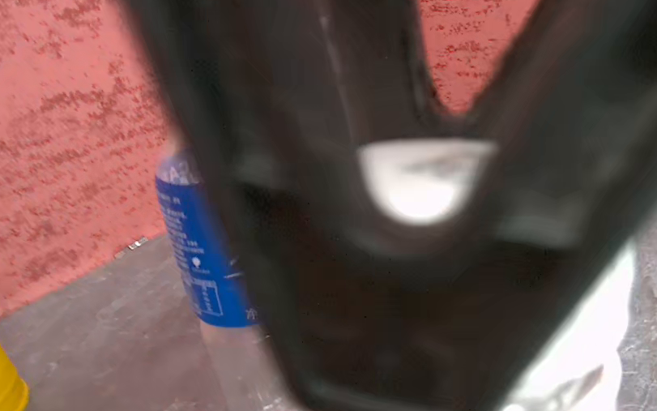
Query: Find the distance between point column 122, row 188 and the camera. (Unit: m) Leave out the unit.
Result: 0.647
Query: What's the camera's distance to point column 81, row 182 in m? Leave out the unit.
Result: 0.615
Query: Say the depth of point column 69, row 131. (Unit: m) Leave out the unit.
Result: 0.605
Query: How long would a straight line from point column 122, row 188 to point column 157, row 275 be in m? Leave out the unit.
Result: 0.129
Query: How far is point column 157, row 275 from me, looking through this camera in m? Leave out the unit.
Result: 0.557
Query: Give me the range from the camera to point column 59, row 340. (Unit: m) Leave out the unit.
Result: 0.481
